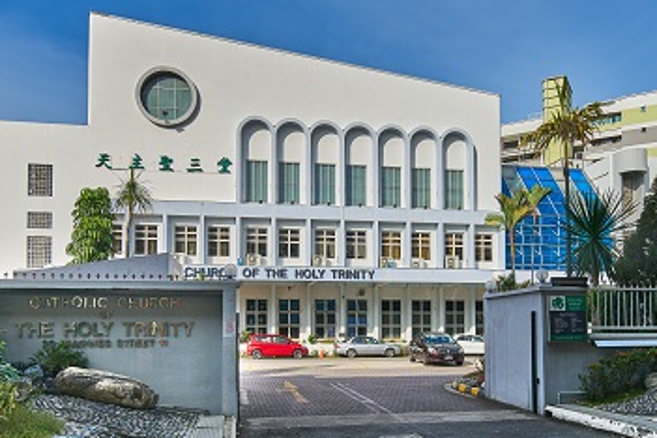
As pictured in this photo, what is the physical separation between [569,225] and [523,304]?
383 cm

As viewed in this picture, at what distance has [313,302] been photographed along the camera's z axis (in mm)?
48715

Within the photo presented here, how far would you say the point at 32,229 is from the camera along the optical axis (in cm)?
4536

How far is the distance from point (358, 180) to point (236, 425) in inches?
1449

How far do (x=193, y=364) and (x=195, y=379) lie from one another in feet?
0.95

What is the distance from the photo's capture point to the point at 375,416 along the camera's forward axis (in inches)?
643

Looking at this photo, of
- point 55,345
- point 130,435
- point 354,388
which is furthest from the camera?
point 354,388

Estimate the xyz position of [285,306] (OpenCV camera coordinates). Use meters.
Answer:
(-2.72, 5.53, 48.22)

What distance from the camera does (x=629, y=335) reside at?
55.3 ft

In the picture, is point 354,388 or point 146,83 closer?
point 354,388

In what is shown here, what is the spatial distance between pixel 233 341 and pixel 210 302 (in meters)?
0.89

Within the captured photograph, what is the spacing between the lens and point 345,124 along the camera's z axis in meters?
50.3

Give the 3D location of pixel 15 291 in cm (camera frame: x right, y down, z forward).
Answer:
(-580, 134, 1420)

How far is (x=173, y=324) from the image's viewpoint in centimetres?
1466

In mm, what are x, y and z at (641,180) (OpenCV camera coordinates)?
(24618, -3013, 59240)

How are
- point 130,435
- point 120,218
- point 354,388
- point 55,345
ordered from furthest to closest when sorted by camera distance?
1. point 120,218
2. point 354,388
3. point 55,345
4. point 130,435

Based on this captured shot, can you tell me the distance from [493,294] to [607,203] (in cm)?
393

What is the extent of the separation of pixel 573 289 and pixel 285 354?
28184 millimetres

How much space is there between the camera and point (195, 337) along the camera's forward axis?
1475cm

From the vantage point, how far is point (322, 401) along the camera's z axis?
19287 millimetres

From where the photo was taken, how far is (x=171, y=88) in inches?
1883

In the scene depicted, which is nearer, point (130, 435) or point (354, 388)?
point (130, 435)

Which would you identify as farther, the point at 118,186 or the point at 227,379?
the point at 118,186
